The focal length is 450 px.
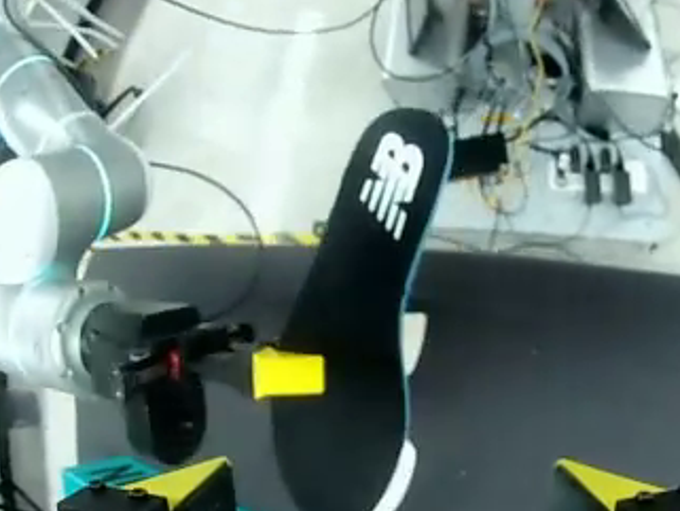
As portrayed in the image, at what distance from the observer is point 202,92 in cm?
198.4

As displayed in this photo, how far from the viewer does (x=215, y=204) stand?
1.789 meters

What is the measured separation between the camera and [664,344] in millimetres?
406

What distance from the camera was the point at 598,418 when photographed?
42.2cm

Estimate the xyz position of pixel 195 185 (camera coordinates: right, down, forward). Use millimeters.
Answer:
(-628, -308, 1863)

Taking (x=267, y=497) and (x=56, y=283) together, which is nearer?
(x=56, y=283)

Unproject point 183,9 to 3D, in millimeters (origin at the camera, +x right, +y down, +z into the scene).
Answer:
(-967, -1466, 2267)

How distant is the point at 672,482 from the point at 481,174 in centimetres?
95.9

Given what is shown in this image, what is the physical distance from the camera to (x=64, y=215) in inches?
13.35

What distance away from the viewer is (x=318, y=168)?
5.170ft

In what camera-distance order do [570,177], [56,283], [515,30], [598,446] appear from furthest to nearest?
1. [570,177]
2. [515,30]
3. [598,446]
4. [56,283]

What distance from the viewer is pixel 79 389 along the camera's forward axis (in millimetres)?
303

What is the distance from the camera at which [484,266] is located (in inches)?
20.47

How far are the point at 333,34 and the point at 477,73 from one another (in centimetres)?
84.9

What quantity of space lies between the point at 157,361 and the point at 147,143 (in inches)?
83.10

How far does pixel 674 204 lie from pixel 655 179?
0.459 ft

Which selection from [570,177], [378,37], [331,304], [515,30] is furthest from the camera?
[378,37]

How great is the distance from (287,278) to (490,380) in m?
0.312

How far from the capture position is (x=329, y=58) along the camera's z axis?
1.689 meters

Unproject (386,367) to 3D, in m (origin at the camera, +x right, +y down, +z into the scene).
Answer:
(0.025, 0.062, 0.239)

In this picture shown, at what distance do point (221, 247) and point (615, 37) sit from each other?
3.493 ft

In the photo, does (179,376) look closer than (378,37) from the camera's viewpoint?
Yes

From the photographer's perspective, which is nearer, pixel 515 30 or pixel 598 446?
pixel 598 446
